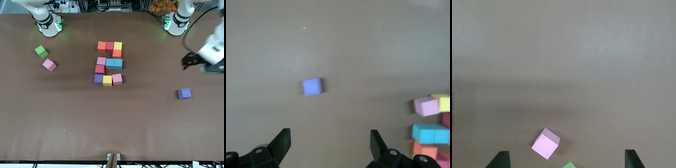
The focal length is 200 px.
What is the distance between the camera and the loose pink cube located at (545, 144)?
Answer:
24.3 inches
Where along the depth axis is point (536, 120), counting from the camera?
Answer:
26.3 inches
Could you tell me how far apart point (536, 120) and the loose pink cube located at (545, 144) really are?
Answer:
3.5 inches
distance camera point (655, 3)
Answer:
23.0 inches
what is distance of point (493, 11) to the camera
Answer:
24.9 inches
